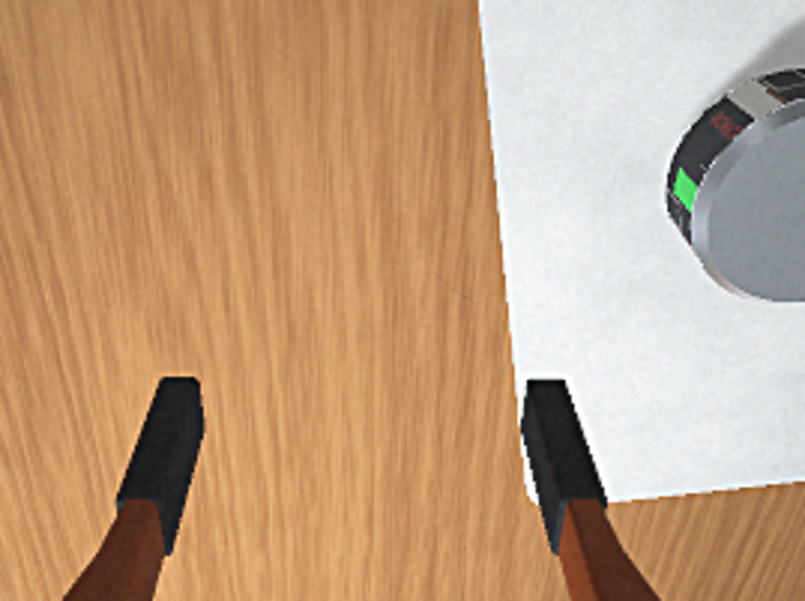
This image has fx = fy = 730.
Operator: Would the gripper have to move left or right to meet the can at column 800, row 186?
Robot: Right.
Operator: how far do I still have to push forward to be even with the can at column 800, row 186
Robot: Around 98 millimetres.
